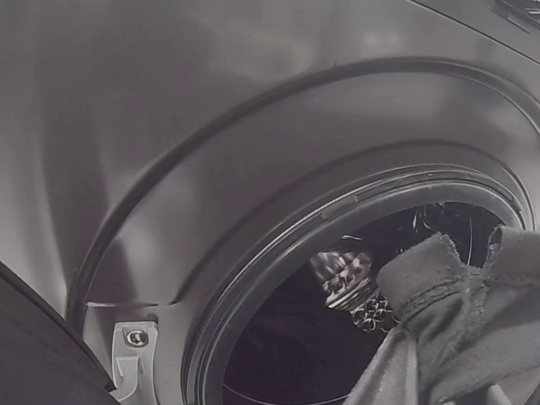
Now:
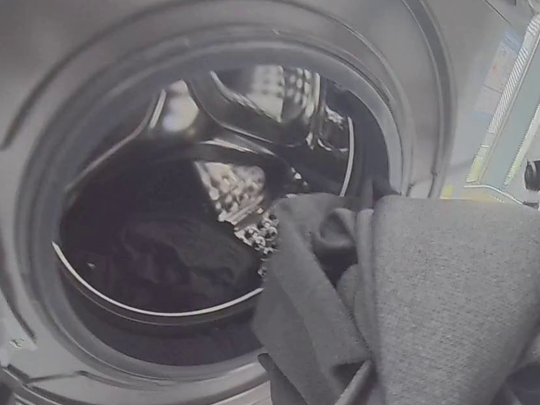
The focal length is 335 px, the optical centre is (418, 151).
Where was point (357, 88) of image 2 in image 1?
[493, 205]
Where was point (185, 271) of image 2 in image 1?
[312, 364]
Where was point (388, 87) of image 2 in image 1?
[516, 196]
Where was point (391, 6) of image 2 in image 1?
[520, 125]
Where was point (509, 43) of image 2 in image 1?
out of view
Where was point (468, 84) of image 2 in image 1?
out of view
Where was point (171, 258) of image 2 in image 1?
[298, 352]
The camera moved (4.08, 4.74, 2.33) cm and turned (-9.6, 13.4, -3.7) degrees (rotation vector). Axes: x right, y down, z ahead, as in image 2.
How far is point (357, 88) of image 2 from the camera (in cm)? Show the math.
Match in image 1: (493, 205)
Lens distortion: small
Corrected for the turn = (493, 205) rotated by (9.6, -13.4, 3.7) degrees = (411, 150)
Disparity in y = 150 - 88 = 62 px
Pixels from centre = 150 - 151 = -1 px
Depth = (focal length * move down - pixels from centre * move ahead) / disparity = (335 * 4.74 - (-1) * 2.33) / 62 = (1587.9 - (-2.33)) / 62 = 1590.23 / 62 = 25.6 cm
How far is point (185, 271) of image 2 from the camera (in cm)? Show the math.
Match in image 1: (312, 364)
Lens distortion: too large to triangulate
Estimated depth: about 31.0 cm
